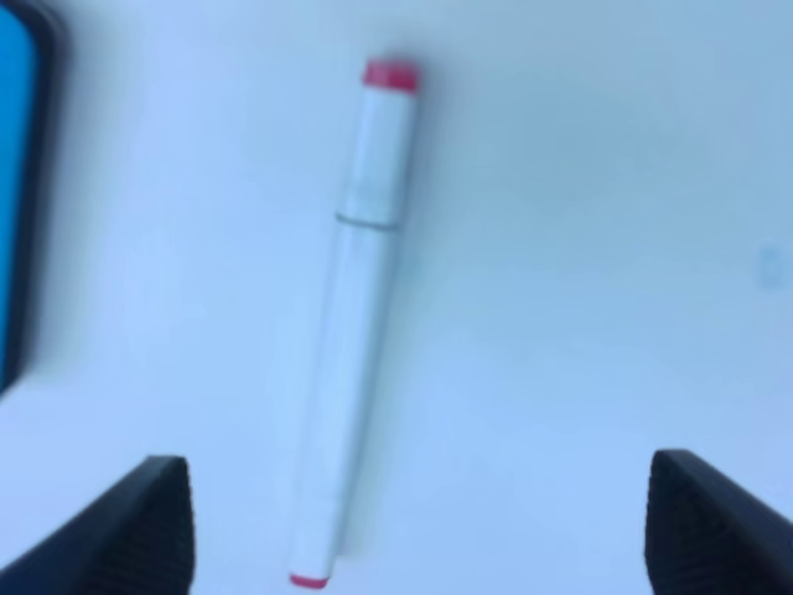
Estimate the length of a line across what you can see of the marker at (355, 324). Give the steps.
Real size ≈ 1.8 cm
Opposite edges: (324, 319), (382, 329)
Size in pixels = √((382 - 324)² + (329 - 319)²) = 59 px
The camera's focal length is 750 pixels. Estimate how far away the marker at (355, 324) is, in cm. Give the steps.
Depth = focal length × real size / size in pixels = 750 × 1.8 / 59 = 22.9 cm
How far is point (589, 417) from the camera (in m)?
0.242
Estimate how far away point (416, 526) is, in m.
0.258
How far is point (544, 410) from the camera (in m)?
0.242
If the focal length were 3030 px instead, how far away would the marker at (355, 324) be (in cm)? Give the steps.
Depth = focal length × real size / size in pixels = 3030 × 1.8 / 59 = 92.4 cm
